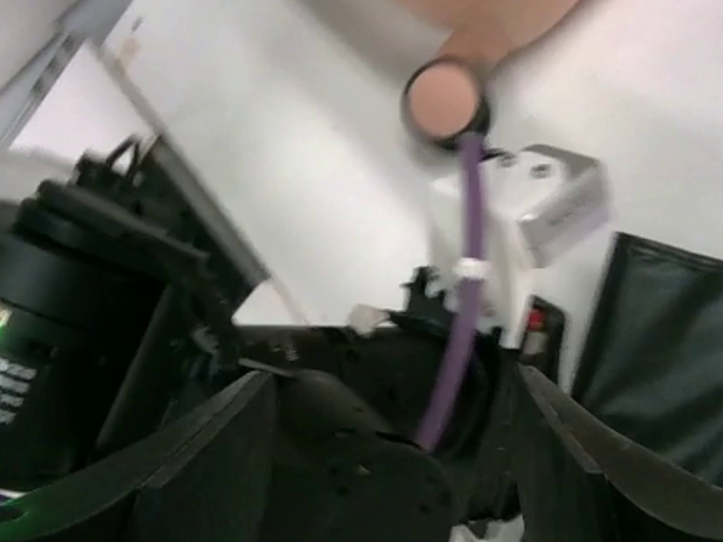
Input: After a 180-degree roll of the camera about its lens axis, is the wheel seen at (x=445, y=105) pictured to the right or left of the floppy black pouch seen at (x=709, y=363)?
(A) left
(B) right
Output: B
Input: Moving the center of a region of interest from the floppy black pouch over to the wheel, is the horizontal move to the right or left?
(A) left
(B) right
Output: A
